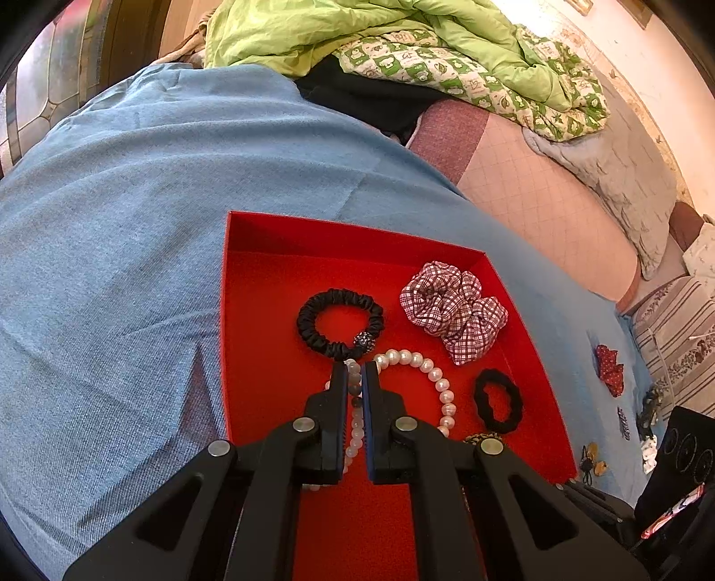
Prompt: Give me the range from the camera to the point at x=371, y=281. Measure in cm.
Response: Roughly 20.7 centimetres.

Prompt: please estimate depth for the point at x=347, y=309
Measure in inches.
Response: Roughly 7.2 inches.

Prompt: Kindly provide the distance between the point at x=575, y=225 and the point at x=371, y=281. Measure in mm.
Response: Roughly 545 millimetres.

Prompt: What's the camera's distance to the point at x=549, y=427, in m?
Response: Roughly 0.173 metres.

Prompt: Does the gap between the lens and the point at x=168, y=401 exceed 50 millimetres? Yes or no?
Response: Yes.

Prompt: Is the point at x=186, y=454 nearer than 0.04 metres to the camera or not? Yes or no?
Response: No.

